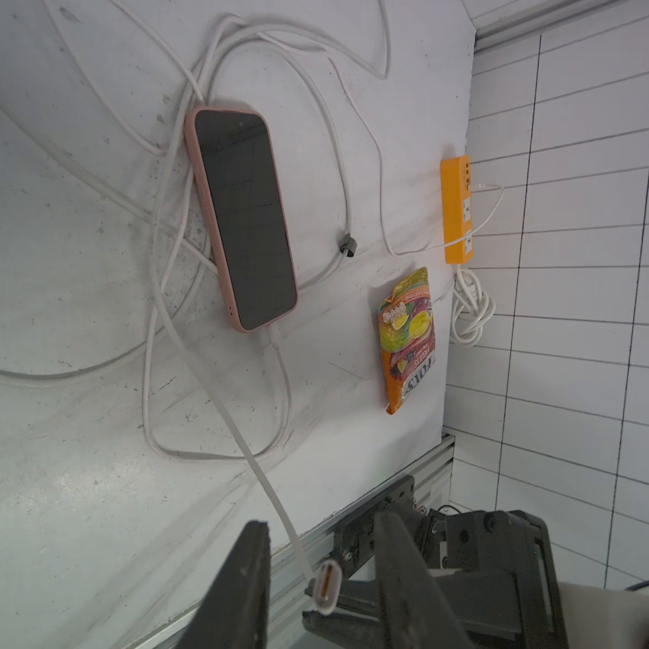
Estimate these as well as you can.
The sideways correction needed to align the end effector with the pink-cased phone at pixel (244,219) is 4.5 centimeters left.
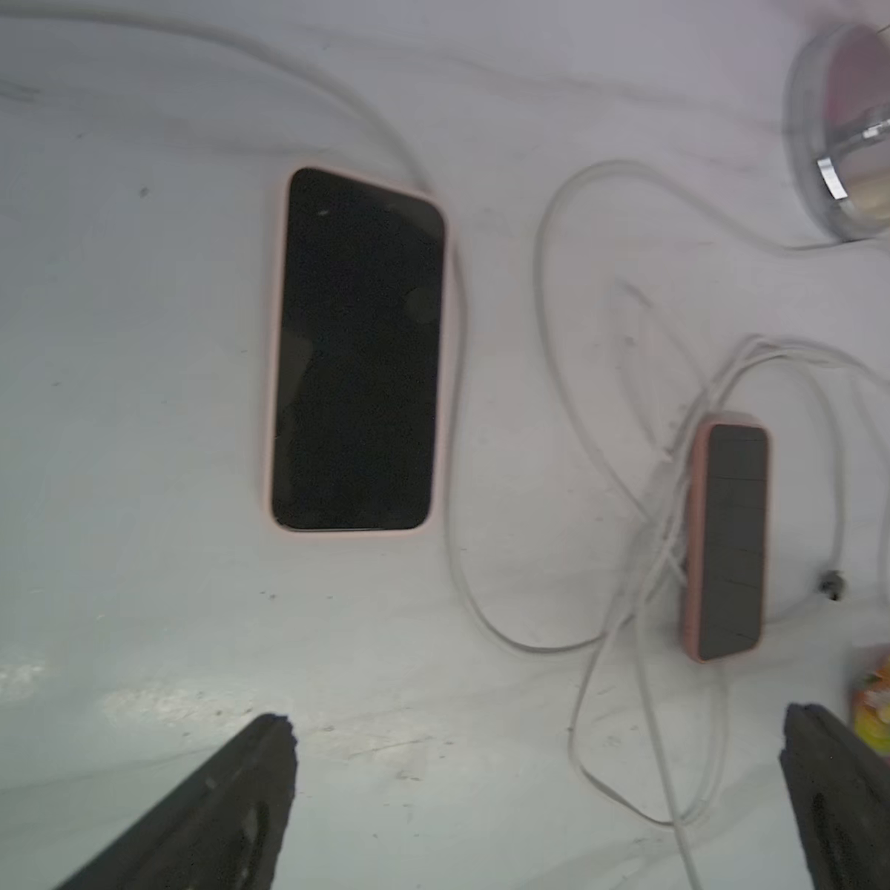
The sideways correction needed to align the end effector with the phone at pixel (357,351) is 7.0 centimeters left.
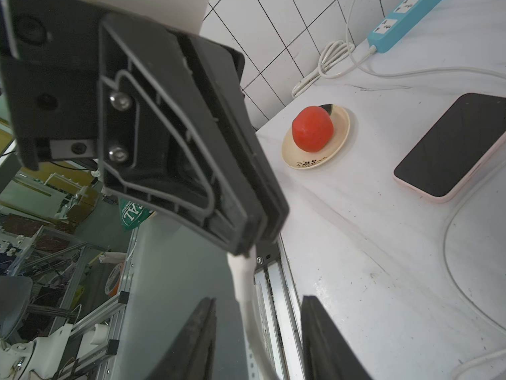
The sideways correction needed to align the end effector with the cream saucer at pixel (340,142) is 14.3 centimeters right.
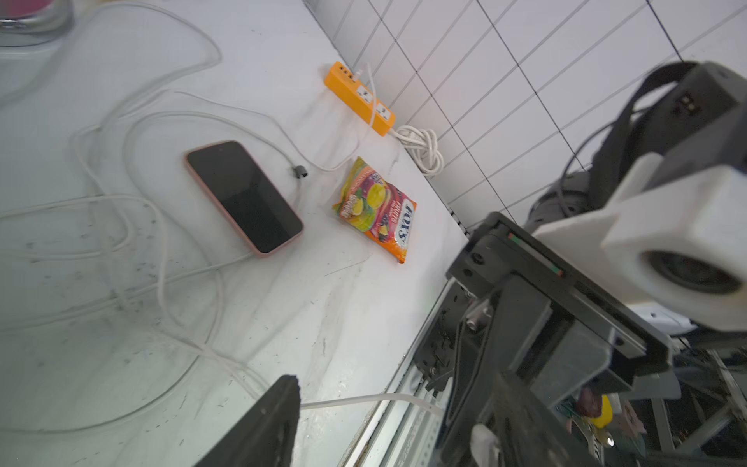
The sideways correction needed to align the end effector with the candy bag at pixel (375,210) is 1.3 centimeters left.
